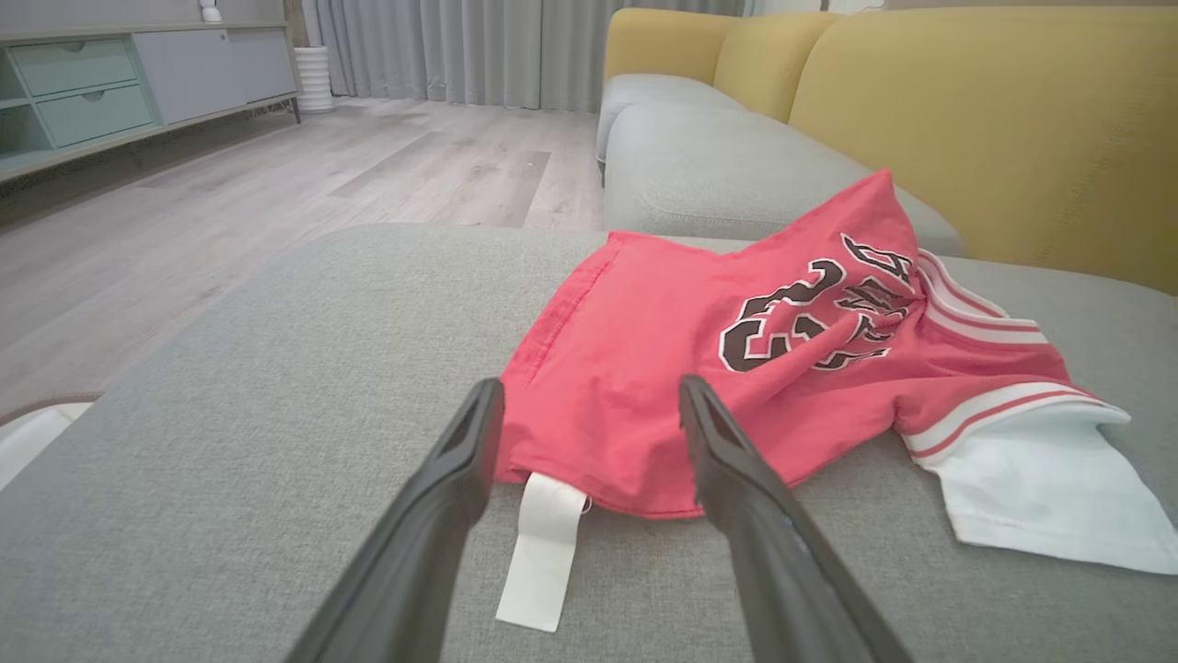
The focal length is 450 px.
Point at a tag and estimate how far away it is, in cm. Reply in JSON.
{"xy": [543, 553], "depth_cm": 19.2}
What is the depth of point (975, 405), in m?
0.249
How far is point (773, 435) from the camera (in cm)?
23.7
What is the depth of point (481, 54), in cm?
334.3
